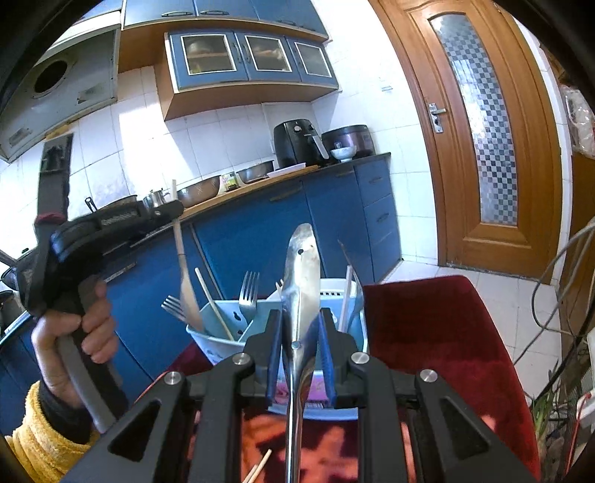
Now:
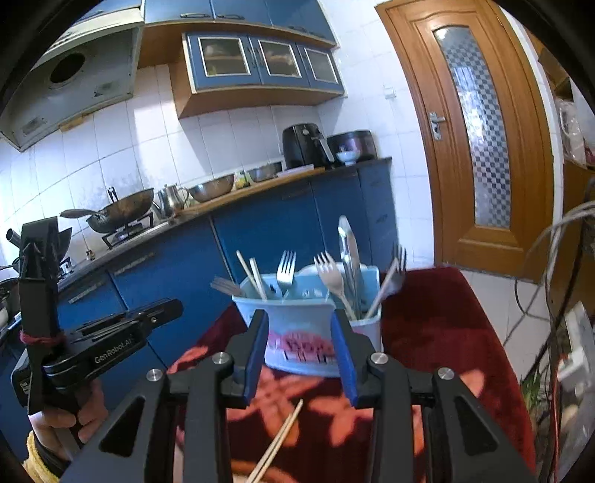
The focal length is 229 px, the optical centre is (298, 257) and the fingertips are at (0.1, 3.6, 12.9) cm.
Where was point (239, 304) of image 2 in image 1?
[194, 336]
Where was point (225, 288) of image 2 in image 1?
[181, 316]
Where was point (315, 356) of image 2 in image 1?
[286, 400]
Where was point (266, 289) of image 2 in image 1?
[225, 318]
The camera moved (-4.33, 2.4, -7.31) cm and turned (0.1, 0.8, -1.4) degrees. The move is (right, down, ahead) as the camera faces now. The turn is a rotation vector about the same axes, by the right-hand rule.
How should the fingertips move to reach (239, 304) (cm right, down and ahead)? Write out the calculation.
Same point in image 1: (194, 336)
Lens distortion: too large to triangulate
Estimated depth ≈ 30.0 cm
Right of the camera ≈ -8.1 cm
Down from the camera ≈ 6.3 cm
From the fingertips = (right, down, depth) - fingertips = (-8.1, 6.3, 30.0) - (0.1, 3.6, 12.9) = (-8.2, 2.7, 17.1) cm
Is that point where the fingertips would close? no
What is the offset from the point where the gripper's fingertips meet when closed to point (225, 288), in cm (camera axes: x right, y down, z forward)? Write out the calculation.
Same point in image 1: (181, 316)
Lens distortion: too large to triangulate
Estimated depth ≈ 30.4 cm
Right of the camera ≈ -10.2 cm
Down from the camera ≈ 4.3 cm
From the fingertips = (right, down, depth) - fingertips = (-10.2, 4.3, 30.4) - (0.1, 3.6, 12.9) = (-10.3, 0.7, 17.5) cm
Is that point where the fingertips would close? no
